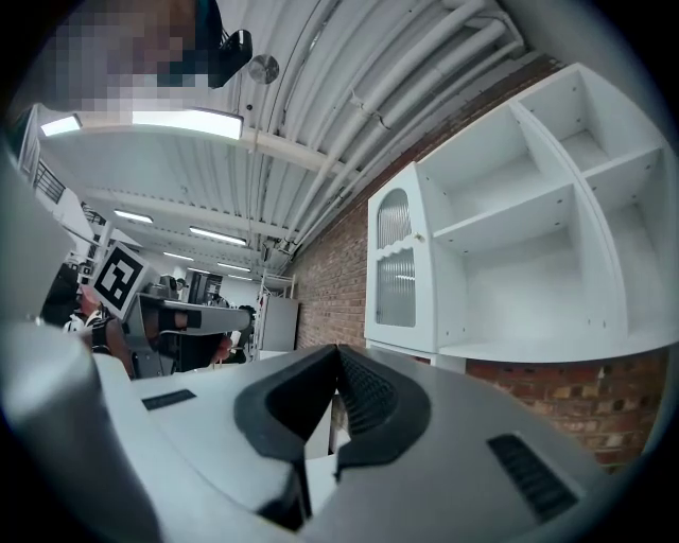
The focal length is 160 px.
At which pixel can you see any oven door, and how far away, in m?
This photo doesn't show any oven door.
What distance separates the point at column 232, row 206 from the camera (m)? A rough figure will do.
2.4 meters
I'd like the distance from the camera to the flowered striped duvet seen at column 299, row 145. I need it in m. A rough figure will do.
I don't see any flowered striped duvet in this image.
